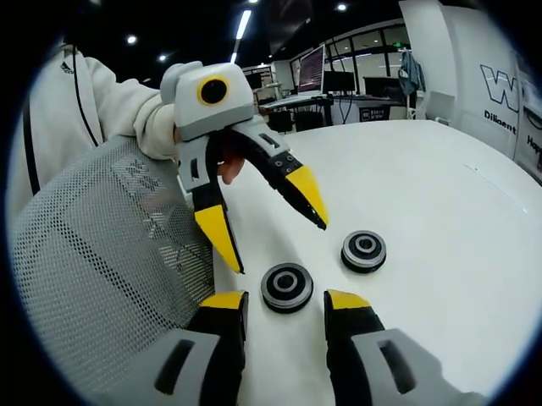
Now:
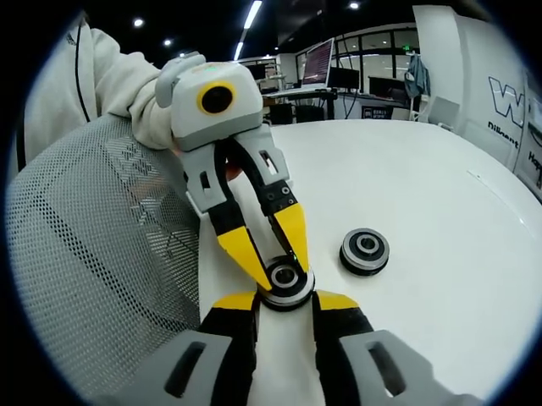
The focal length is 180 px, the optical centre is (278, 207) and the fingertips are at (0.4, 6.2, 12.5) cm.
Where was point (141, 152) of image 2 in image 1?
[146, 167]
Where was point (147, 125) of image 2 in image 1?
[151, 136]
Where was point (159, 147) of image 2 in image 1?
[163, 157]
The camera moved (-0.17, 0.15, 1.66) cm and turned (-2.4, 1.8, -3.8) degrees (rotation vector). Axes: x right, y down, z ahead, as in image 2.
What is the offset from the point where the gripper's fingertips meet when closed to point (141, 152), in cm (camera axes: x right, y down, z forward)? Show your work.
In image 1: (146, 167)
Lens distortion: too large to triangulate
Estimated depth ≈ 17.9 cm
Right of the camera ≈ -18.4 cm
Down from the camera ≈ -7.4 cm
Offset = (right, down, depth) − fingertips = (-18.4, -7.4, 17.9) − (0.4, 6.2, 12.5) = (-18.8, -13.6, 5.4) cm
Between the fingers? no
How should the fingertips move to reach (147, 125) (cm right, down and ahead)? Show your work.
In image 1: (151, 136)
Lens distortion: too large to triangulate
Estimated depth ≈ 17.2 cm
Right of the camera ≈ -17.4 cm
Down from the camera ≈ -10.9 cm
Offset = (right, down, depth) − fingertips = (-17.4, -10.9, 17.2) − (0.4, 6.2, 12.5) = (-17.8, -17.1, 4.7) cm
Between the fingers? no
